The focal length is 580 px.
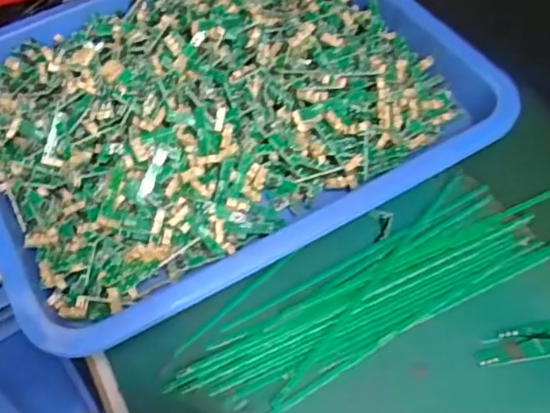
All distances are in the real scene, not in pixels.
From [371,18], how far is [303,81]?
128 millimetres

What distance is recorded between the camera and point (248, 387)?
0.414 m

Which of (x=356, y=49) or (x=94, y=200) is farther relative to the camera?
(x=356, y=49)

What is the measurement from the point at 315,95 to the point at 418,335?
20.2cm

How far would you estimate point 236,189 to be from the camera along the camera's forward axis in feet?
1.518

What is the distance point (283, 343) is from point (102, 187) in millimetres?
179

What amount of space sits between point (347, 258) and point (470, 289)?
9.0cm

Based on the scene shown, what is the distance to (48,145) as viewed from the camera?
0.460 m

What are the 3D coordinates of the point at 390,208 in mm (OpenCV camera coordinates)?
(94, 1, 508)

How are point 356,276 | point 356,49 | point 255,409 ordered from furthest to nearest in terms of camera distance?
point 356,49 > point 356,276 > point 255,409

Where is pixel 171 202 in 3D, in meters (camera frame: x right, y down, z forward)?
(-0.081, -0.003, 0.448)

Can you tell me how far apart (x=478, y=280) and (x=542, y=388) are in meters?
0.083

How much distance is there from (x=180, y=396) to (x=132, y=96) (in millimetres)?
234

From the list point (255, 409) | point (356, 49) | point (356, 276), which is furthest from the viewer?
point (356, 49)

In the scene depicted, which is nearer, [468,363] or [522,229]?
[468,363]

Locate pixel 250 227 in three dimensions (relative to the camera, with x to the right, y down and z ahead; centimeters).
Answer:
(-2.0, 1.6, 44.9)

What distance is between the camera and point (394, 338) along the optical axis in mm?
440

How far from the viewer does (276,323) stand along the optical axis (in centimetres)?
44.3

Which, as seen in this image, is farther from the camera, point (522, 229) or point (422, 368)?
point (522, 229)

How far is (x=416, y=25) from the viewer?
0.564 m

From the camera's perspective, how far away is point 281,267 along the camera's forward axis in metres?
0.468

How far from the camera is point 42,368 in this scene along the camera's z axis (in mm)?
548

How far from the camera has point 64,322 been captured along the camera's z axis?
40.8 centimetres
